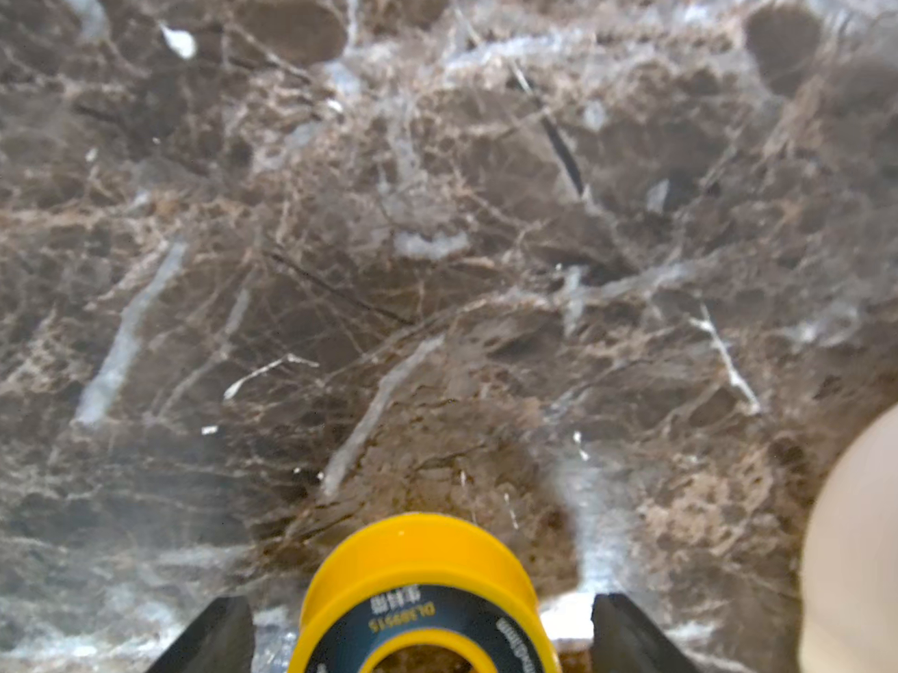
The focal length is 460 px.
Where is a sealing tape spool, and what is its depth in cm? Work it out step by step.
Location: (420, 581)
Edge pixels: (297, 640), (549, 640)
Apparent span = 549 − 297 = 252 px
True span ≈ 4.7 cm
Depth = focal length × true span / apparent span = 460 × 4.7 / 252 = 8.6 cm
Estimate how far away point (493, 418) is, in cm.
10.1
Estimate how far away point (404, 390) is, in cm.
9.9
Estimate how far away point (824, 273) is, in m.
0.099
